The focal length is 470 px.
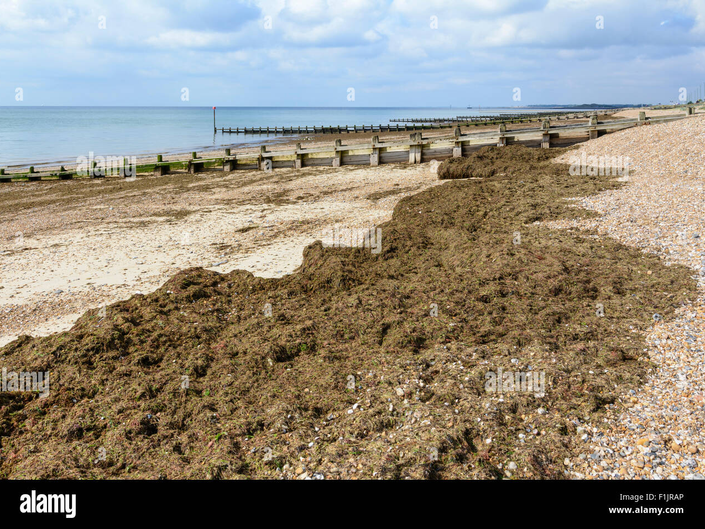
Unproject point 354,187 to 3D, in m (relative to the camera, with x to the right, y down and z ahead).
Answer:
(0.06, -2.93, 17.88)

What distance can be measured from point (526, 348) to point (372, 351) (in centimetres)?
188

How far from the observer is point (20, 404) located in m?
5.13

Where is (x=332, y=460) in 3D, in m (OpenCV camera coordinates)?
(-0.18, 1.70, 4.09)

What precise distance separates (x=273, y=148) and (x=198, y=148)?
12.0m

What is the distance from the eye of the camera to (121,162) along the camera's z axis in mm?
35313

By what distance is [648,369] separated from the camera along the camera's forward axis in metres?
5.16

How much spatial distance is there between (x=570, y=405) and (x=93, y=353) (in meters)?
5.57

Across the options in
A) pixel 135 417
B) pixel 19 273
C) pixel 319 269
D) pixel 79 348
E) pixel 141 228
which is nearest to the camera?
pixel 135 417

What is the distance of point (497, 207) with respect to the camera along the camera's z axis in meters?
11.4

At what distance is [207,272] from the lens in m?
8.57

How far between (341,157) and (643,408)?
20096 mm

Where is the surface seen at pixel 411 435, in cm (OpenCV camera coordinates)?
(54, 158, 435)

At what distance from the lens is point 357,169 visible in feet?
72.1

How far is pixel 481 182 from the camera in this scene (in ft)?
46.5

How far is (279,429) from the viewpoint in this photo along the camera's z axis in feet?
15.1

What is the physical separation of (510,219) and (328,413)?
728 cm

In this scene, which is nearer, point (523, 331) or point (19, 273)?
point (523, 331)

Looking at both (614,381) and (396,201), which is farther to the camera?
(396,201)

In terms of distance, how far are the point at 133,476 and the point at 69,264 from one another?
851cm

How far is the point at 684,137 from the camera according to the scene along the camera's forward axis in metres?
15.5

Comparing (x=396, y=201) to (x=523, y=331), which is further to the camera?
(x=396, y=201)

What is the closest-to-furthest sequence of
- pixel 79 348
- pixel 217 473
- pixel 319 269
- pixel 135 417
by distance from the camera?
pixel 217 473, pixel 135 417, pixel 79 348, pixel 319 269
